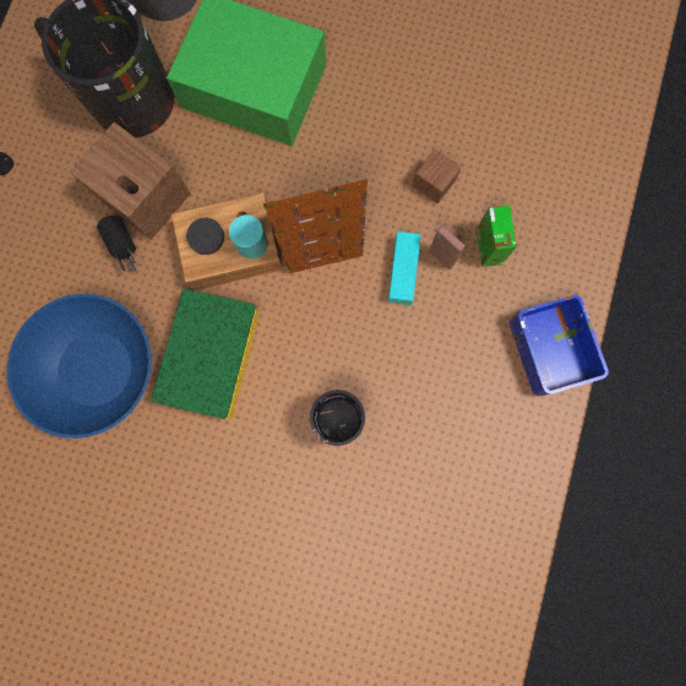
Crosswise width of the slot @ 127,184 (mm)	11
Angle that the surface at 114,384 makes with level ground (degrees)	0
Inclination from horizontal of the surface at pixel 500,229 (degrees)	1
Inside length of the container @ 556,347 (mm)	73
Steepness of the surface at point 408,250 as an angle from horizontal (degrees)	0
